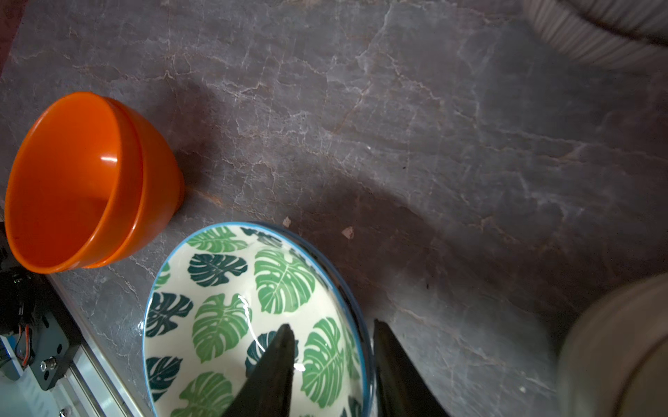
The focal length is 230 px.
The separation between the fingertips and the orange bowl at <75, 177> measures 0.233 meters.
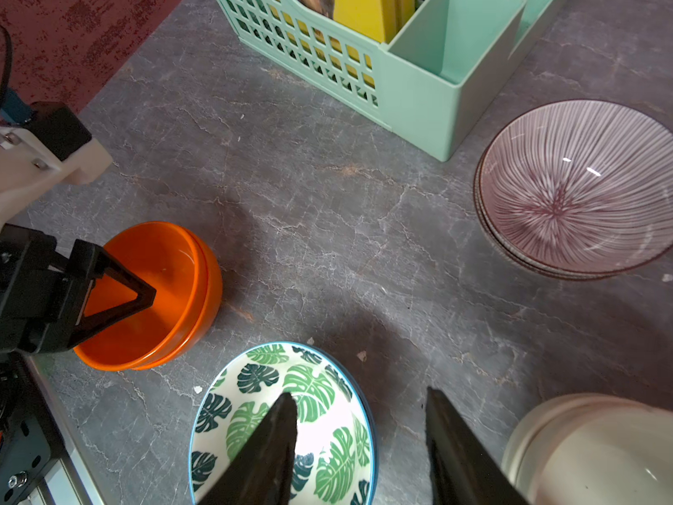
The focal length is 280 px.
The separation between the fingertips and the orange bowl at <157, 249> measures 0.246 meters.
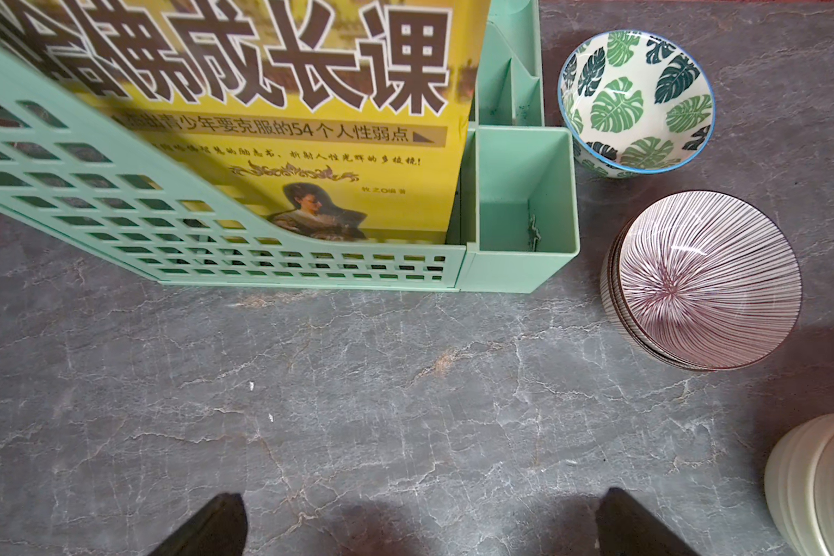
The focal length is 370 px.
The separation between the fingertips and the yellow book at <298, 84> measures 0.133 meters.
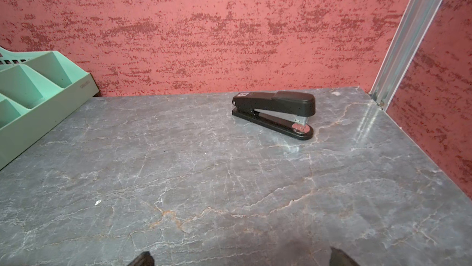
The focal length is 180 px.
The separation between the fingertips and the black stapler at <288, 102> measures 0.234 meters.
